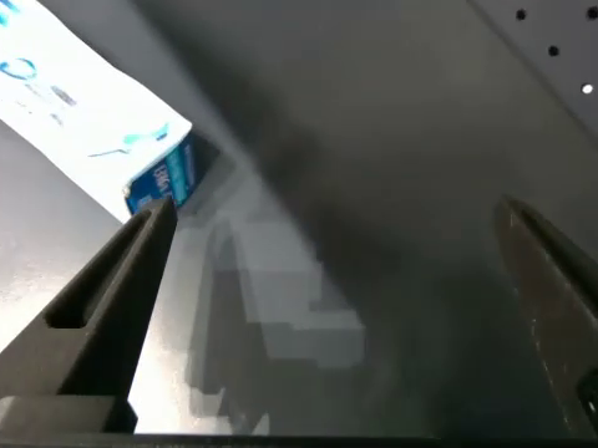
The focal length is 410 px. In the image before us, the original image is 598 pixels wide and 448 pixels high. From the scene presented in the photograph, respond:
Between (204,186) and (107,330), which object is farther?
(204,186)

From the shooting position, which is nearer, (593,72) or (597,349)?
(597,349)

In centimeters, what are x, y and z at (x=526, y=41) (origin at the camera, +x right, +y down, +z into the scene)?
(11.2, -9.0, 20.0)

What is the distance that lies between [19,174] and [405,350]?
175 millimetres

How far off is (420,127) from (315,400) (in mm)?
130

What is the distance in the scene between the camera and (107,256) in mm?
97

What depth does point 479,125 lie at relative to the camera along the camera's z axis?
19.8 centimetres

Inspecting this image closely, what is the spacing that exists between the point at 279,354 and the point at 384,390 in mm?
44

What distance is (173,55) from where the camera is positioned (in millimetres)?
195

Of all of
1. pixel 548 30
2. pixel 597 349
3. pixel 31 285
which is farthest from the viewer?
pixel 548 30

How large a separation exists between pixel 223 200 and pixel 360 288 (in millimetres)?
71

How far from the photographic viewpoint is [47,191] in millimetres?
168

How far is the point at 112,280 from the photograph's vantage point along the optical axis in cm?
9.6

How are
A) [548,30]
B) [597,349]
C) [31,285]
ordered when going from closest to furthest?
[597,349] → [31,285] → [548,30]

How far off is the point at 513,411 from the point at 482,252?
6.6cm

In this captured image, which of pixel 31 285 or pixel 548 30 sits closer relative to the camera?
pixel 31 285

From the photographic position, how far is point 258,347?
0.165 m

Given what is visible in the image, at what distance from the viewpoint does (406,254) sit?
17.6 centimetres

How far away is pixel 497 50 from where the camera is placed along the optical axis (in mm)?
210

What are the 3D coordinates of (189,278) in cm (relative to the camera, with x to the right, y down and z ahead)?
(-4.6, 2.3, 17.2)

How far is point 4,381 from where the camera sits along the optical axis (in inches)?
2.72

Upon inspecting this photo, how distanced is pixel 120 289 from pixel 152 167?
0.210 feet

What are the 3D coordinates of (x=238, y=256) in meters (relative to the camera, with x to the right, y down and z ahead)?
(-0.026, 0.014, 0.175)
